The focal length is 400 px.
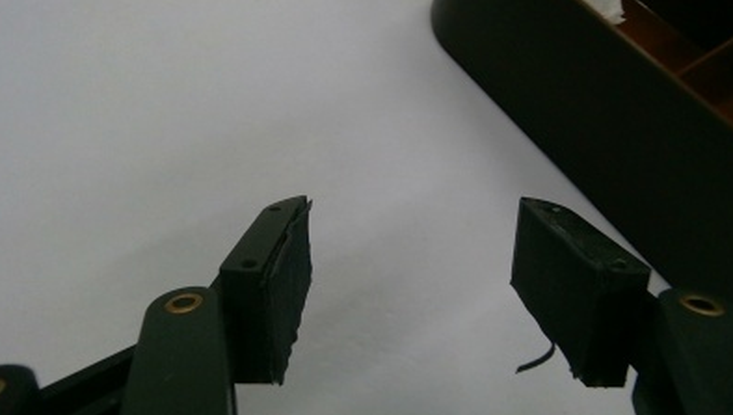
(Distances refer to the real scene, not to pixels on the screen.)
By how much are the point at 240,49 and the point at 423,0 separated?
10.2 cm

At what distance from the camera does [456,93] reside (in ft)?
0.62

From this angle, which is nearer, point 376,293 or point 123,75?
point 376,293

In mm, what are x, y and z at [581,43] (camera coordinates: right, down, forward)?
(75, -57, 137)

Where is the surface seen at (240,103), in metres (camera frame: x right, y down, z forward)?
(-0.055, -0.046, 0.178)

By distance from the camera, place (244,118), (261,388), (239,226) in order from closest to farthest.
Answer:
(261,388)
(239,226)
(244,118)

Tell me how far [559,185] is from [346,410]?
12.4 centimetres

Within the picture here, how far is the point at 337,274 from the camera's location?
14.8cm

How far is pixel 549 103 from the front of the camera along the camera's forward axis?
0.16 meters

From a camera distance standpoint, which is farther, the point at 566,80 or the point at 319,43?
the point at 319,43

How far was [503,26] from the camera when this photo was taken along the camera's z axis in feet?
0.53

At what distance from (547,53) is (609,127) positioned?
36mm

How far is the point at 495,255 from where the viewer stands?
0.16m

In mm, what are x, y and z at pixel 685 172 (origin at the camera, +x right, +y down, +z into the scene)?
(104, -11, 127)

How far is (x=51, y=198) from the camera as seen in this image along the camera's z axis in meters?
0.15

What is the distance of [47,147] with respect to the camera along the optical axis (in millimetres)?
162

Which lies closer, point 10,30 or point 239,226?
point 239,226

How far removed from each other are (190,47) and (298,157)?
81 mm

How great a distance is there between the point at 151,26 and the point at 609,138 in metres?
0.21

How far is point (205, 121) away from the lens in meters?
0.17

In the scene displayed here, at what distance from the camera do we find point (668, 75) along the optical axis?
11.8 cm

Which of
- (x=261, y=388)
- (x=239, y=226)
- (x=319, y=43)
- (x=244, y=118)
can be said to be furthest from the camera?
(x=319, y=43)

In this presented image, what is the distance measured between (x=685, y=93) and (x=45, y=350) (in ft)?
0.70
